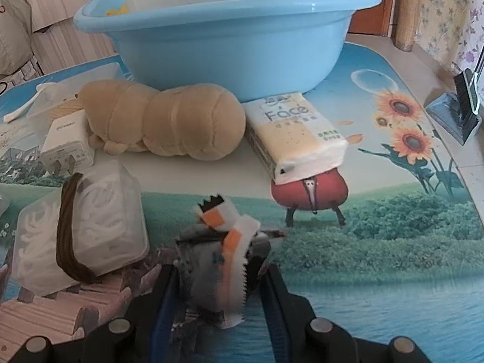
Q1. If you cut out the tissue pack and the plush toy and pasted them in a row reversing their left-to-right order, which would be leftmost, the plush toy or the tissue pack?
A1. The tissue pack.

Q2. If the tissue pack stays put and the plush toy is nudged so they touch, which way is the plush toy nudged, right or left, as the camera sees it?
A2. Right.

